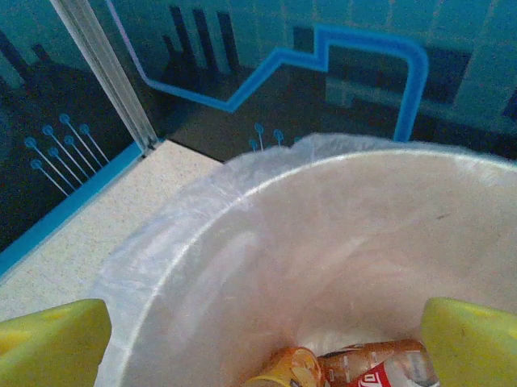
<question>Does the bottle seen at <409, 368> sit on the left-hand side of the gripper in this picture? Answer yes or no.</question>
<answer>no</answer>
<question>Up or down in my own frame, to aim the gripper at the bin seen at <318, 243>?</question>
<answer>down</answer>
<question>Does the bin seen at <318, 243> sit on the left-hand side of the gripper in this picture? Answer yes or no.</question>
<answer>no</answer>
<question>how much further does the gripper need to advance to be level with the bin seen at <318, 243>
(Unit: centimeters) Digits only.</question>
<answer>14.0</answer>
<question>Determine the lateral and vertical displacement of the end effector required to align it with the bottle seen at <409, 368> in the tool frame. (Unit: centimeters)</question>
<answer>14.1 to the right / 20.7 down</answer>
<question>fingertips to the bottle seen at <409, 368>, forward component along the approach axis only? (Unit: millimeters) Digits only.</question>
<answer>127</answer>
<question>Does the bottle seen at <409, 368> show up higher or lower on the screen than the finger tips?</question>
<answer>lower</answer>
